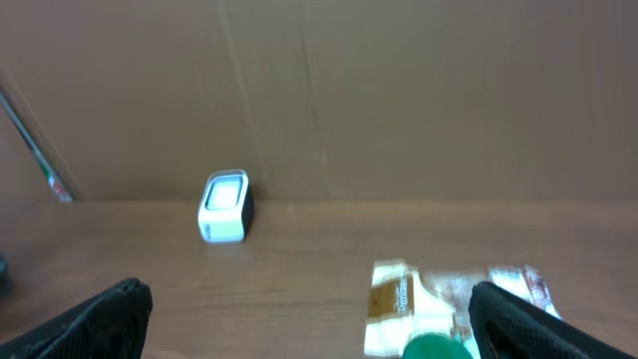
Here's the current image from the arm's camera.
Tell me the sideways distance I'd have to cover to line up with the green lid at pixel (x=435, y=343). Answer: right: 11.3 centimeters
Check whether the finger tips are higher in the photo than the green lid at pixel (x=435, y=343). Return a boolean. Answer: true
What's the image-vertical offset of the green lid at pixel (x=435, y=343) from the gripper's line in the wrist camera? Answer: down: 20.0 centimeters
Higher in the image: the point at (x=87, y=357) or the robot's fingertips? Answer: the robot's fingertips
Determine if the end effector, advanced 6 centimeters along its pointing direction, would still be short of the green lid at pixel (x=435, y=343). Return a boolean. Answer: true
